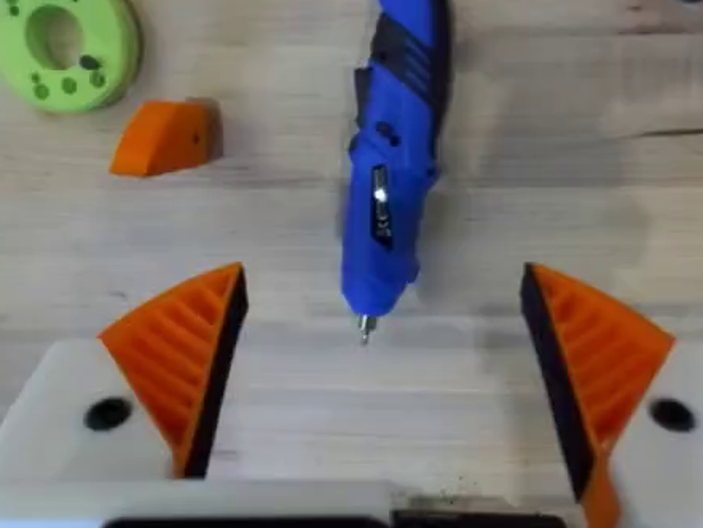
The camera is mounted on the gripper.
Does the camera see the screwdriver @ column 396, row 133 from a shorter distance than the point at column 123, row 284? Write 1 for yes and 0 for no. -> 1
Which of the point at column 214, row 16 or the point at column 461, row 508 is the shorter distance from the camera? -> The point at column 214, row 16
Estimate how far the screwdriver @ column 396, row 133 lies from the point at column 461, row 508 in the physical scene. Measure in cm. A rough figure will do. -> 28 centimetres
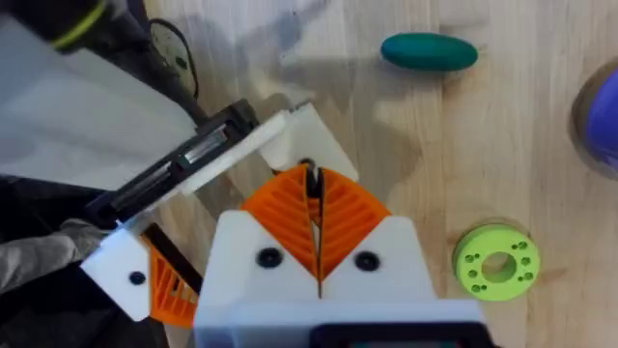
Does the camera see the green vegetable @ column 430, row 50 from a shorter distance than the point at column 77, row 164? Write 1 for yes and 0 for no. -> 0
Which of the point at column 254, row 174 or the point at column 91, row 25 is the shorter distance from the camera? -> The point at column 91, row 25
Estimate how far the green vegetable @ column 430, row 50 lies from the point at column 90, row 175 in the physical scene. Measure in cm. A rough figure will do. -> 29 centimetres
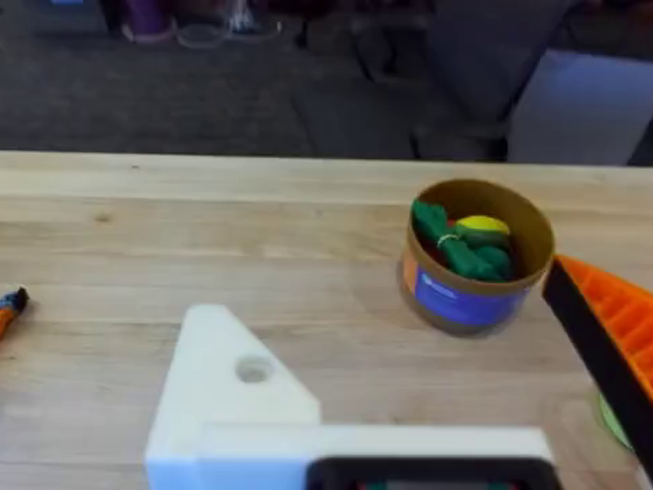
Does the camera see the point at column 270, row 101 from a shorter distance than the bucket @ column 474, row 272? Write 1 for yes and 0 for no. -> 0
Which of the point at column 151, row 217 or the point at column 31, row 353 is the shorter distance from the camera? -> The point at column 31, row 353
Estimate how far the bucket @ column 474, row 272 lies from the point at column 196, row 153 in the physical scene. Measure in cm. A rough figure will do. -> 184 centimetres
